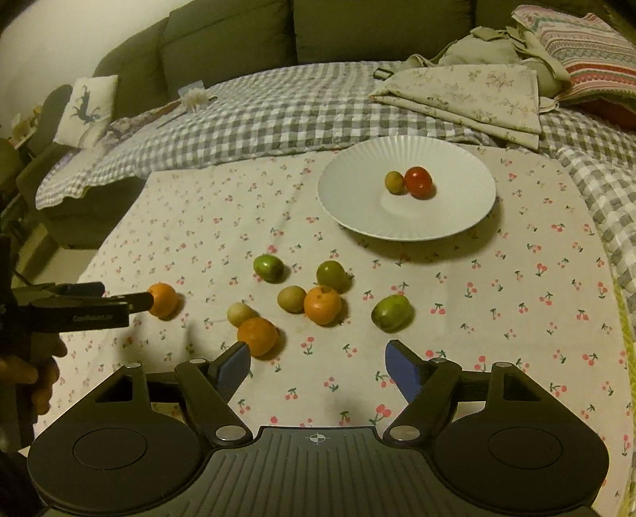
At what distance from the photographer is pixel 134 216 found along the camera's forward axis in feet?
1.611

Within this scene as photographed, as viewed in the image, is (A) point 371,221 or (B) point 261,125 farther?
(B) point 261,125

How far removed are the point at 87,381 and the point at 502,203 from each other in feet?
1.877

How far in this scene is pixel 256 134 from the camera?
1.580 ft

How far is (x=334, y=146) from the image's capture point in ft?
1.451

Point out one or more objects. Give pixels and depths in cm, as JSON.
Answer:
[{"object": "white plate", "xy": [358, 215], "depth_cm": 32.0}, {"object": "red tomato", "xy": [418, 182], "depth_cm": 32.6}, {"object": "small yellowish fruit", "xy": [394, 182], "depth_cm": 34.3}]

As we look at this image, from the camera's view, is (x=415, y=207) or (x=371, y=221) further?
(x=415, y=207)

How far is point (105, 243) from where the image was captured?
46.1cm

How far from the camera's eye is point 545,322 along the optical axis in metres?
0.209

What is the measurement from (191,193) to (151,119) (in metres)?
0.675

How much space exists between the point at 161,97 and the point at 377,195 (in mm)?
1140

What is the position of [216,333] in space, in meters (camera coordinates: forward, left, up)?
(0.287, 0.105, -0.059)

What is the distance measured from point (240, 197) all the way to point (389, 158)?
22.7cm

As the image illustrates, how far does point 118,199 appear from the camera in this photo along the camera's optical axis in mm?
666

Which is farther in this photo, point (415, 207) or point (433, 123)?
point (433, 123)

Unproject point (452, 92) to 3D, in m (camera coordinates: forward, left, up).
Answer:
(0.427, -0.242, 0.334)

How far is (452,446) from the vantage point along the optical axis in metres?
0.050

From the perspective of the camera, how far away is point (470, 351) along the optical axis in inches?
8.64
